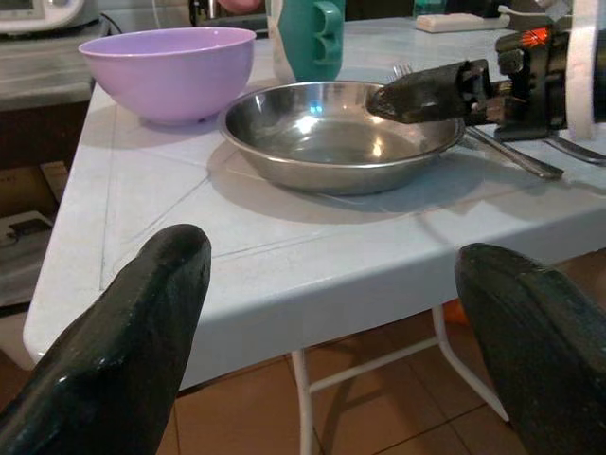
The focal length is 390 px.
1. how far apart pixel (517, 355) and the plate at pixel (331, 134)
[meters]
0.236
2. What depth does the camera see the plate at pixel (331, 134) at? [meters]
0.288
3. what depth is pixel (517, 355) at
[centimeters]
7.2
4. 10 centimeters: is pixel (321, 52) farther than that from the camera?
yes
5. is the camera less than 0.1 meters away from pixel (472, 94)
no
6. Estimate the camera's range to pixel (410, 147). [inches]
10.5
